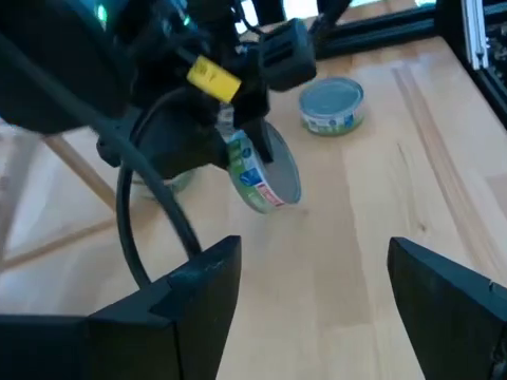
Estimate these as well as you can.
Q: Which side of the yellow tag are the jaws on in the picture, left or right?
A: right
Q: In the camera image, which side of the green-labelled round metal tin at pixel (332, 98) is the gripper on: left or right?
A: left
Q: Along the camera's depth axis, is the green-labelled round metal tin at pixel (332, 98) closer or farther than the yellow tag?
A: farther
